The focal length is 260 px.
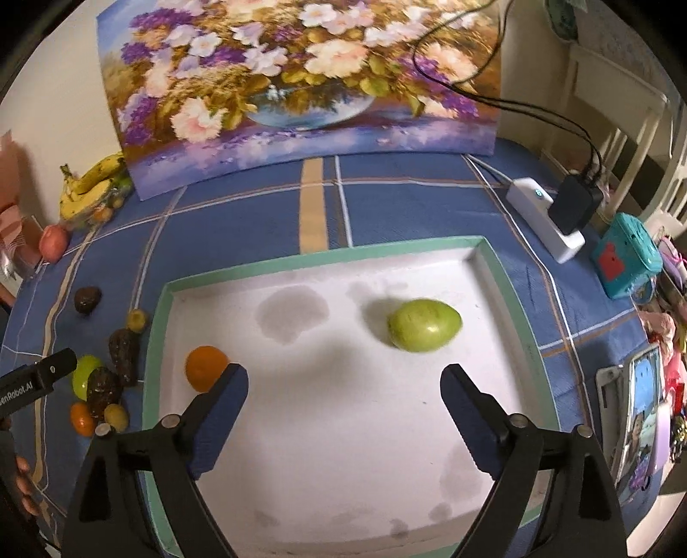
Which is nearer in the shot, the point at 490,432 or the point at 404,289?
the point at 490,432

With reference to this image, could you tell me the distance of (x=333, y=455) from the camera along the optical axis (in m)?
0.15

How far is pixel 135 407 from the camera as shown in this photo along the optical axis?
17.1cm

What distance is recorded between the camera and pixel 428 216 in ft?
0.86

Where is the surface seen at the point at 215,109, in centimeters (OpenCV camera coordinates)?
(-17.1, -25.1, 26.0)

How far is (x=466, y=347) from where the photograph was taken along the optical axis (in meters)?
0.19

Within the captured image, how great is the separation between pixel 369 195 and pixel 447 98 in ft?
0.66

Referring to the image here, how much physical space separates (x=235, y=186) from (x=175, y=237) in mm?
106

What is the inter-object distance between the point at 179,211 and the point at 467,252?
0.35 metres

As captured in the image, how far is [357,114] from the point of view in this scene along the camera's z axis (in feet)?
0.96

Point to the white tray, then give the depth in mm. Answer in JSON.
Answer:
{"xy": [326, 429], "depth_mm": 164}

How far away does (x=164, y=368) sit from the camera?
17.9cm

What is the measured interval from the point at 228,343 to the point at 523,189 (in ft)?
1.20

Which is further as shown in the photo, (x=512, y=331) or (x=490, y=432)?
(x=512, y=331)

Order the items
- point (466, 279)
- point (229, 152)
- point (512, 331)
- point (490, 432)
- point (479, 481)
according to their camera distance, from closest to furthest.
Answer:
point (490, 432)
point (479, 481)
point (512, 331)
point (466, 279)
point (229, 152)

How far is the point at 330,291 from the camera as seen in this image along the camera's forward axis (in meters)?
0.22

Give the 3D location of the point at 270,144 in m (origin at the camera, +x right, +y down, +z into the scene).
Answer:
(-0.100, -0.208, 0.313)

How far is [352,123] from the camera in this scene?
30.1 centimetres
